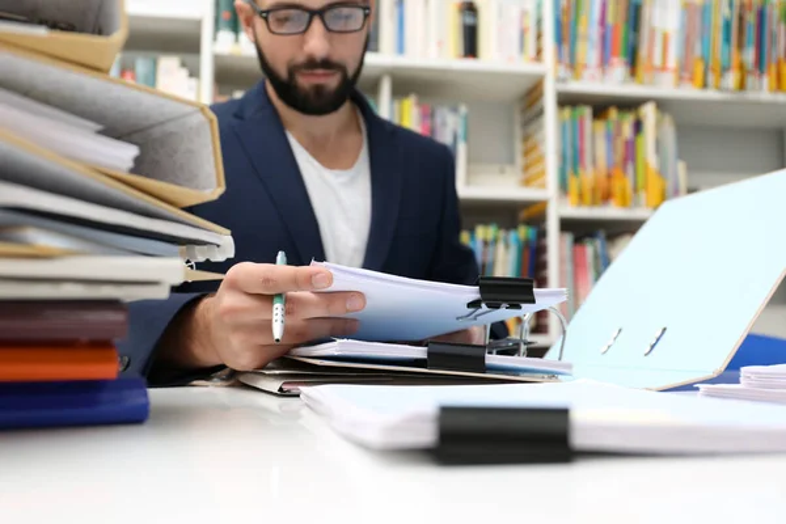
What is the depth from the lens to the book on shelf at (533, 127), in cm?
232.6
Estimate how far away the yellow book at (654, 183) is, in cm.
222.1
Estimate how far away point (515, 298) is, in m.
0.605
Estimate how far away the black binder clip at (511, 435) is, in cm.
31.2
